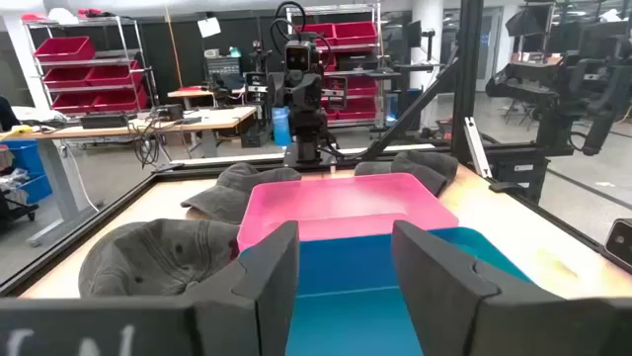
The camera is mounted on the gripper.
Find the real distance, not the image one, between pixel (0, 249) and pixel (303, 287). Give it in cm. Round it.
311 cm
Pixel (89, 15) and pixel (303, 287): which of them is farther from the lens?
pixel (89, 15)
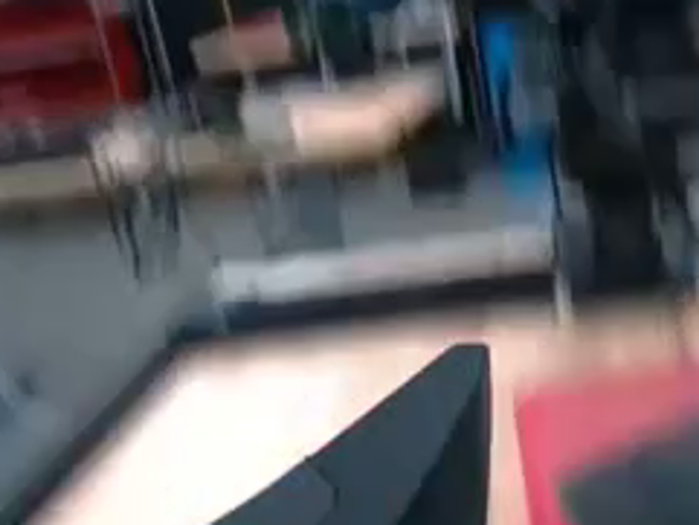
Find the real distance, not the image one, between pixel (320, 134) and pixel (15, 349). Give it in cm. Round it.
185 cm
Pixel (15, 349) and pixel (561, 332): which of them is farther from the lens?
pixel (15, 349)
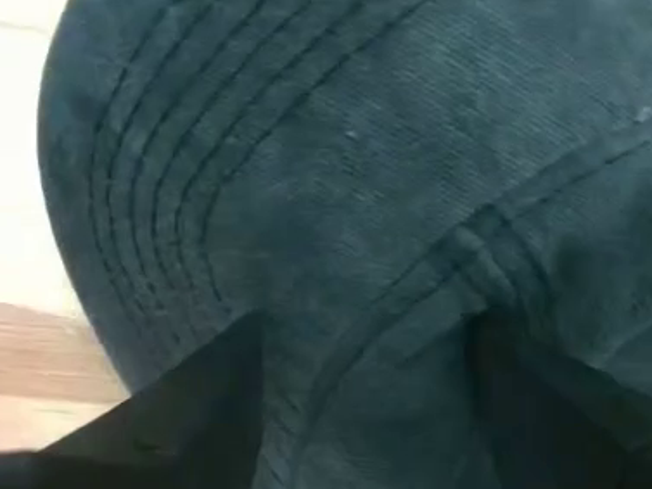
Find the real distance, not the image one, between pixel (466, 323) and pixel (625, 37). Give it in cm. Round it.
6 cm
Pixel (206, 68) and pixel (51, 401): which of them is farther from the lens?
pixel (51, 401)
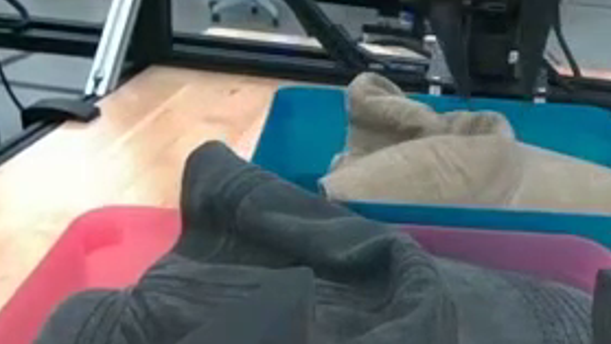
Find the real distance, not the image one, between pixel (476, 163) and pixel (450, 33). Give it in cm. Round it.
8 cm
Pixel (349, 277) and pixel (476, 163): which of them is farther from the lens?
pixel (476, 163)
